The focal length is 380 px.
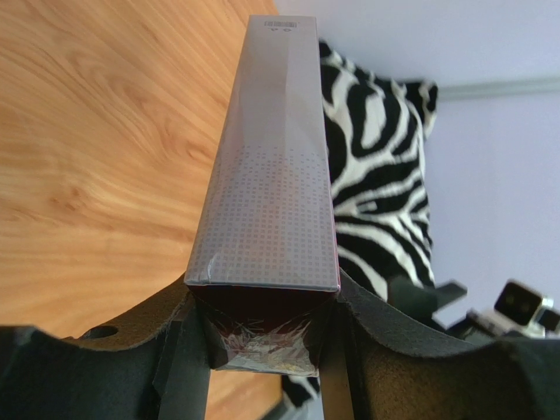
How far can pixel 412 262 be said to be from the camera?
2.498 ft

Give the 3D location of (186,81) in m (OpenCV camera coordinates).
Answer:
(-0.100, -0.137, 0.401)

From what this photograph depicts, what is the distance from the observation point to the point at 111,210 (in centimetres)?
29.7

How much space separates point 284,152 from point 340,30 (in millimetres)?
703

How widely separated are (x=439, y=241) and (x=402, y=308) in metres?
0.541

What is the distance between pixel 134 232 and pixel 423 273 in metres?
0.623

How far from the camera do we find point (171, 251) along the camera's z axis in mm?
376

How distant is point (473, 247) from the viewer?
0.859 m

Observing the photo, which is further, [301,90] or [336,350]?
[301,90]

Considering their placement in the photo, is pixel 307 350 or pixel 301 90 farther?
pixel 301 90

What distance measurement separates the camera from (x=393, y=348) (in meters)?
0.060

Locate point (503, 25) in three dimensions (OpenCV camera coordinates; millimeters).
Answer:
(409, -337, 702)

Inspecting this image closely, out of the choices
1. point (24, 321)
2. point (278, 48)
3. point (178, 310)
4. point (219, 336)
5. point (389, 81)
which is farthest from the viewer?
point (389, 81)

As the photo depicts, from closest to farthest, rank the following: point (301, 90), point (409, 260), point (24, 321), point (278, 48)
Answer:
point (301, 90) < point (278, 48) < point (24, 321) < point (409, 260)

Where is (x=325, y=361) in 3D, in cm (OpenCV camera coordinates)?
(1.3, 4.2, 10.5)

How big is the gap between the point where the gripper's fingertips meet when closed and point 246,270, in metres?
0.051

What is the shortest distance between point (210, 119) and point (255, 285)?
38.5 centimetres

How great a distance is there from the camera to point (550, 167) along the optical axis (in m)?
0.841

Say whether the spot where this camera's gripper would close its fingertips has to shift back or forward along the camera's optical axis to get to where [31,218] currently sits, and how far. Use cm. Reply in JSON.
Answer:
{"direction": "forward", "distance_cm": 8.2}

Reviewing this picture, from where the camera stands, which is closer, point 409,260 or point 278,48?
point 278,48

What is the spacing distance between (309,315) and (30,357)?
8.0cm

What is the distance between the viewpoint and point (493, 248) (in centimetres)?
84.6

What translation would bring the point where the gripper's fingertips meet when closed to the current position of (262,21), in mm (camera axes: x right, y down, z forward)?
(-4, -120, 52)

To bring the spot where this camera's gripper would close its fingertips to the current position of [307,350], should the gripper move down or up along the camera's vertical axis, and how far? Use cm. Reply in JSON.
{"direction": "down", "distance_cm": 2.3}

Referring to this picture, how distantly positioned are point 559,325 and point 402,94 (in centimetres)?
64.2

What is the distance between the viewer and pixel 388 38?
75.4 cm

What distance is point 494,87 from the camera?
887 millimetres
